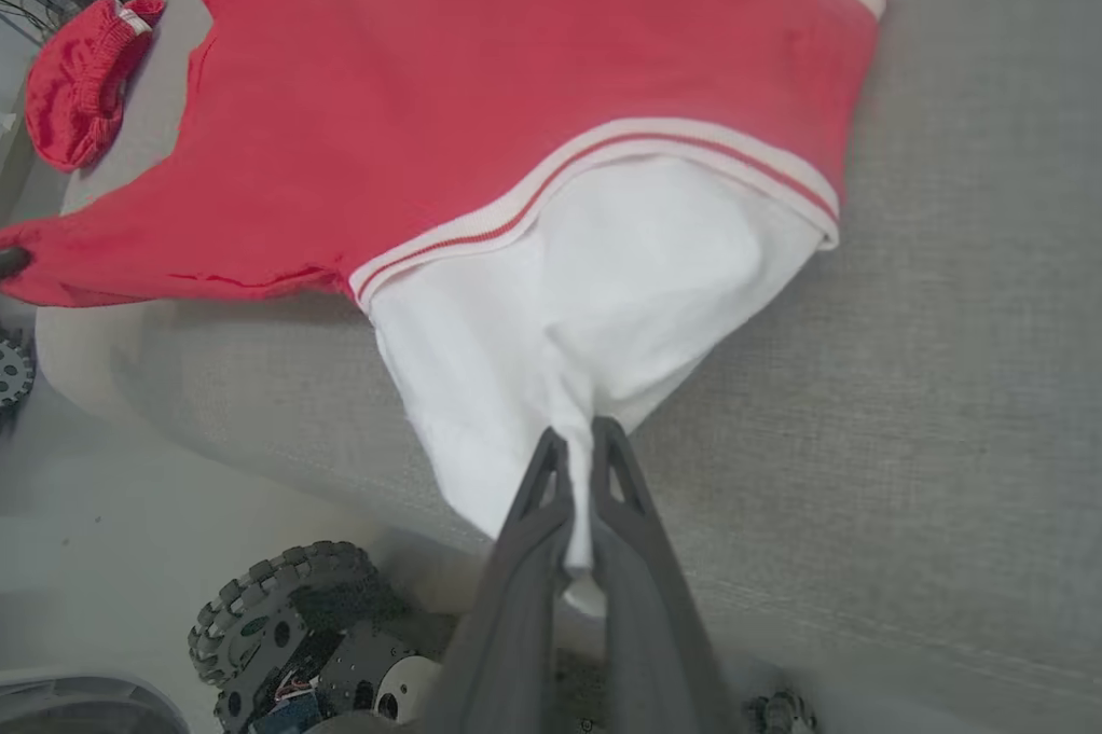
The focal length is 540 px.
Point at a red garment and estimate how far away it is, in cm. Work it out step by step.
Pixel: (88, 58)
Edges: (38, 56), (123, 88)
Size in pixels = sqrt((123 - 38)^2 + (88 - 56)^2) = 91 px
Physical size ≈ 7.7 cm
Distance from the camera = focal length * physical size / size in pixels = 540 * 7.7 / 91 = 45.7 cm
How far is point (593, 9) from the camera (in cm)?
18.2
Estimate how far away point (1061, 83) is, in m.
0.134
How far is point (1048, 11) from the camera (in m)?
0.140
